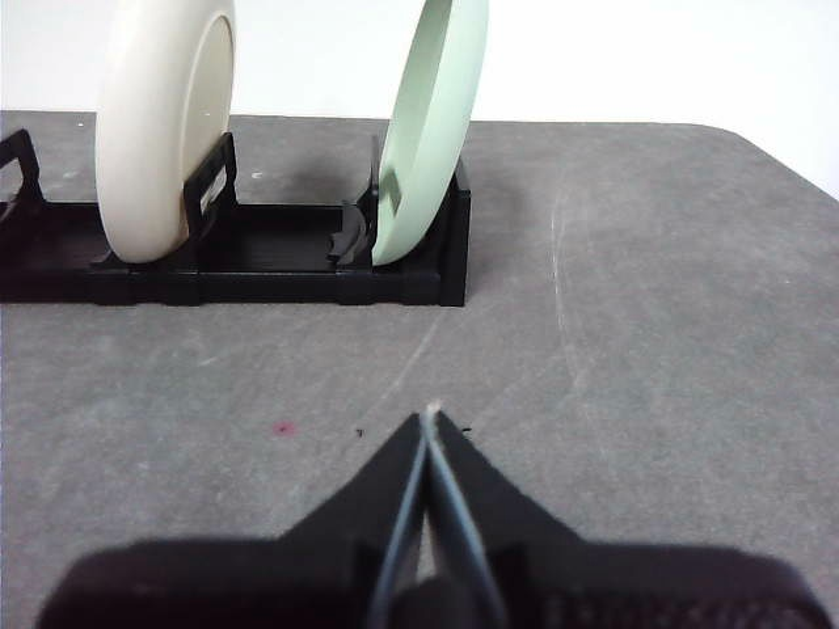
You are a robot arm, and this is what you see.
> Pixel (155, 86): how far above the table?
0.138 meters
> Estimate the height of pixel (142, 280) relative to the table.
0.018 meters
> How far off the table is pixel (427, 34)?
0.144 meters
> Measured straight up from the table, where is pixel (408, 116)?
0.093 meters
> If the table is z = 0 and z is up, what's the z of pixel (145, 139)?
0.114 meters
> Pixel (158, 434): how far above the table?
0.000 meters
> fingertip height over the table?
0.115 meters
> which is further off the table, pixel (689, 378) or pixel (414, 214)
Pixel (414, 214)
